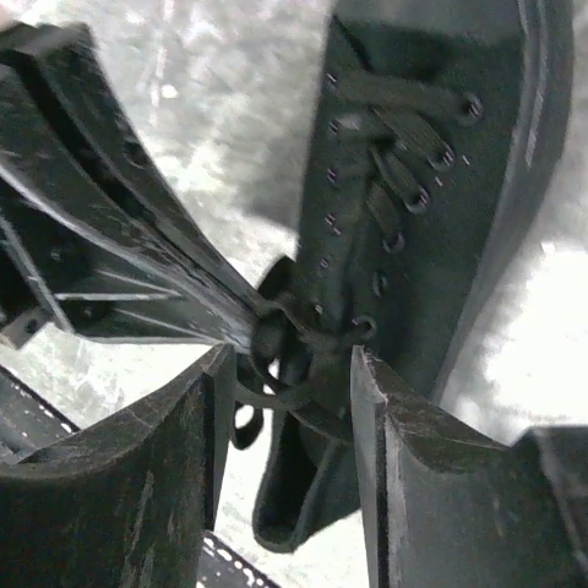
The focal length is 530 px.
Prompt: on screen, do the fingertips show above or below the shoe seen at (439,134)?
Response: Below.

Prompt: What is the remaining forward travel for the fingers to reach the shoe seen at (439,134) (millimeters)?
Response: About 69 mm.

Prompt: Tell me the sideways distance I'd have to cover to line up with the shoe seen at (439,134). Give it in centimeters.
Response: 4.6 cm to the right.

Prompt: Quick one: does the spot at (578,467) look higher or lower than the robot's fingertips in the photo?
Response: Lower.

